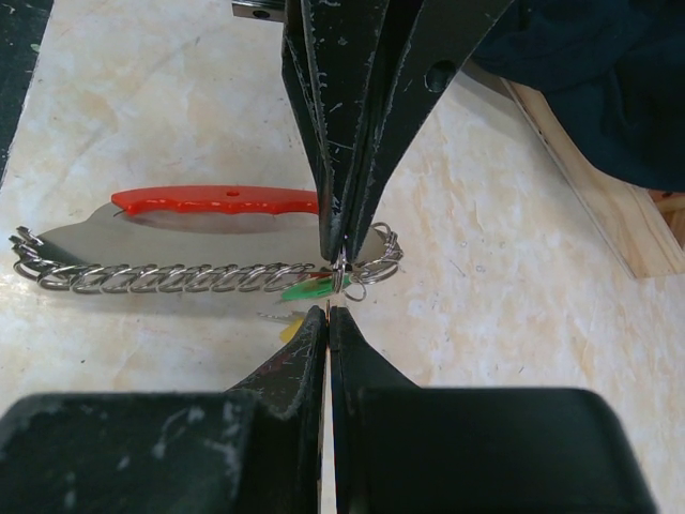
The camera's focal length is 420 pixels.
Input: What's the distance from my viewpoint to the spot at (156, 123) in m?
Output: approximately 0.228 metres
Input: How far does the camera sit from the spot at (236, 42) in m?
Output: approximately 0.260 metres
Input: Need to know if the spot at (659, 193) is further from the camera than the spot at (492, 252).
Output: yes
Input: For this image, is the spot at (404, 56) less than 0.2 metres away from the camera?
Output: yes
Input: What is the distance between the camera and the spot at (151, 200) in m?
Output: approximately 0.203 metres
